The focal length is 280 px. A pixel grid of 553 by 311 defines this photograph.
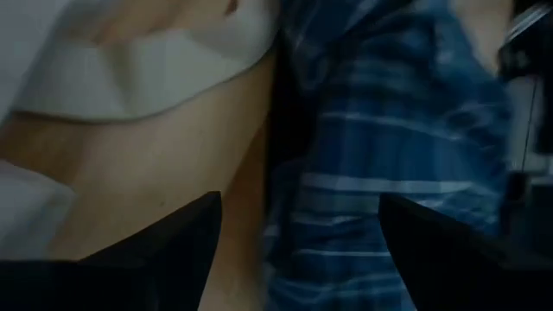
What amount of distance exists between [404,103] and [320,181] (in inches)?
2.16

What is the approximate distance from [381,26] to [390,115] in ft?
0.136

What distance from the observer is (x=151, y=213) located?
0.140m

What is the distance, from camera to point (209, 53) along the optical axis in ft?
0.515

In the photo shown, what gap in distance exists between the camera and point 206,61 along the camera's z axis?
0.156 m

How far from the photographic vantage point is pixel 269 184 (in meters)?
0.181

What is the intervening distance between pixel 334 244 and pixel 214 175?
76 mm

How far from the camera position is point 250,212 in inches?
6.87

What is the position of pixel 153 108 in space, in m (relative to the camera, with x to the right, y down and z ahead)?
(-0.062, -0.025, 0.139)

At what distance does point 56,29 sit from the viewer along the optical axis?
11.2 cm

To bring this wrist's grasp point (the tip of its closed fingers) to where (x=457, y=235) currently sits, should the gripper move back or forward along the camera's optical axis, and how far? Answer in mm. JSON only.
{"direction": "back", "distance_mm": 40}

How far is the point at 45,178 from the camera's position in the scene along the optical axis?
0.112 meters

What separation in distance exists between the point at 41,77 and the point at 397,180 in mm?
159

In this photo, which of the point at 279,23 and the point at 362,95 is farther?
the point at 279,23

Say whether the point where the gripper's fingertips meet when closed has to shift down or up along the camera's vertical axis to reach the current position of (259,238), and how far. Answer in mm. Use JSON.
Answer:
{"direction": "down", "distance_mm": 32}

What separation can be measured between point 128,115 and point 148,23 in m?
0.048

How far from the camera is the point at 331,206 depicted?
127mm

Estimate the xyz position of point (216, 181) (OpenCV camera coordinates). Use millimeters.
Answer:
(-36, 13, 162)

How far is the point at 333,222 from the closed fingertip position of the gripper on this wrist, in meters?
0.026

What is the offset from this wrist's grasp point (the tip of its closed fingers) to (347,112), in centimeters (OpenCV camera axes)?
(2.1, -4.0, 1.6)

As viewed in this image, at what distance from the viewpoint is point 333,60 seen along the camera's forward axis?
0.142m

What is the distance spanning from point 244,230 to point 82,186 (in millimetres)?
88

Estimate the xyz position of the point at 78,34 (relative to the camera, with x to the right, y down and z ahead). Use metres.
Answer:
(-0.087, -0.054, 0.120)

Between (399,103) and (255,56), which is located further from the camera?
(255,56)
